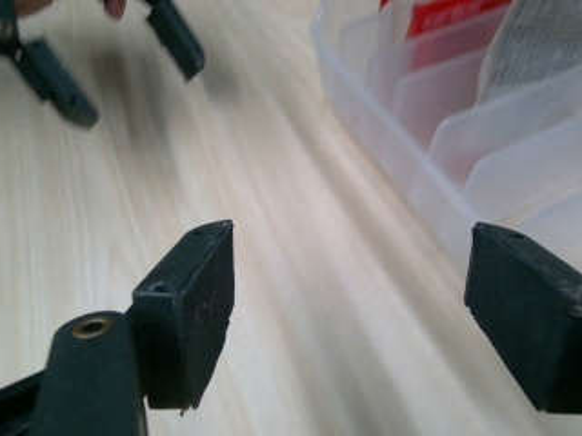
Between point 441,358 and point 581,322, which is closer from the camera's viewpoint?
point 581,322

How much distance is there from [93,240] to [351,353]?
14.6cm

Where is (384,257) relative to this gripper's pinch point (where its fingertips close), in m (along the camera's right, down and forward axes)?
(0.031, 0.013, 0.080)

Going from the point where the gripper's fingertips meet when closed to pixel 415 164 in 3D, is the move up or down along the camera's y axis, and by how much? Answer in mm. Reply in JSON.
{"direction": "up", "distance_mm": 29}

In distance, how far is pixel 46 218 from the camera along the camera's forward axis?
0.226 meters

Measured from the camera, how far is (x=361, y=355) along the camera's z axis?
0.168m

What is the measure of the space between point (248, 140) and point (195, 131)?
0.118ft

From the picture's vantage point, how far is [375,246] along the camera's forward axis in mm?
196

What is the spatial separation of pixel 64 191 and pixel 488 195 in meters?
0.229

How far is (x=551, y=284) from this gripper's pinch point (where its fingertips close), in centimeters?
5.4

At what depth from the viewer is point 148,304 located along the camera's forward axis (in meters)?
0.068

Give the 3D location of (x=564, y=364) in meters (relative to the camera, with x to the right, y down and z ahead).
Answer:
(0.049, 0.026, 0.067)

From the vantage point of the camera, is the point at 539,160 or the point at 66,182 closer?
the point at 539,160

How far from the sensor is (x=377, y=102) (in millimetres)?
175

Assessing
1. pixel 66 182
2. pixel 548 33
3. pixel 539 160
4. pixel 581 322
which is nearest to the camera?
pixel 581 322

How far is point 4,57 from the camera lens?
0.588 feet

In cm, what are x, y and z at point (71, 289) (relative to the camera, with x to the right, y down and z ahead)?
(-10.8, 3.5, 20.0)

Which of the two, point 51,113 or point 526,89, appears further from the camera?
point 51,113

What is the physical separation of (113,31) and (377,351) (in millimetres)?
315

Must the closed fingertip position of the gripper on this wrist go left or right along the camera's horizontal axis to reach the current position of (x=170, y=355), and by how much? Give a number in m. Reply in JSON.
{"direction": "left", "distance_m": 0.036}

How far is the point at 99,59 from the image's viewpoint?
305mm

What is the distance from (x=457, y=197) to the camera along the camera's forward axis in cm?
14.6

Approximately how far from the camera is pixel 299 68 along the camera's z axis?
0.277m

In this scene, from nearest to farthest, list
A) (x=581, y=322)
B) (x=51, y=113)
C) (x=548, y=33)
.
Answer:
1. (x=581, y=322)
2. (x=548, y=33)
3. (x=51, y=113)

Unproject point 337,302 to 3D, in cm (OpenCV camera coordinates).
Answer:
(2.2, 3.9, 18.2)

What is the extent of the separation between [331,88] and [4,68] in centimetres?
25.8

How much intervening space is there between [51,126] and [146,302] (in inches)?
9.87
